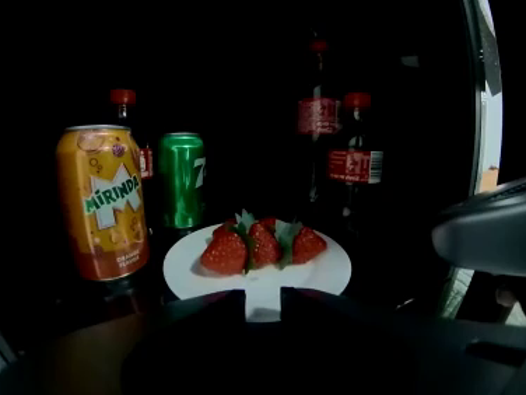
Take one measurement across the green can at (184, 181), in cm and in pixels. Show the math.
Physical size ≈ 4.2 cm
Edges: (162, 181), (202, 181)
Apparent size = 202 − 162 = 40 px
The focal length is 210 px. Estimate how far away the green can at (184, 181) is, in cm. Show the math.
Depth = focal length × physical size ÷ apparent size = 210 × 4.2 ÷ 40 = 22.1 cm
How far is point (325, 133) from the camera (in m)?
0.228
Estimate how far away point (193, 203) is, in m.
0.226
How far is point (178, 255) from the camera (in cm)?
15.9
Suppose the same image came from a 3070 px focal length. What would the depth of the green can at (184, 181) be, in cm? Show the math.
Depth = focal length × physical size ÷ apparent size = 3070 × 4.2 ÷ 40 = 322.4 cm
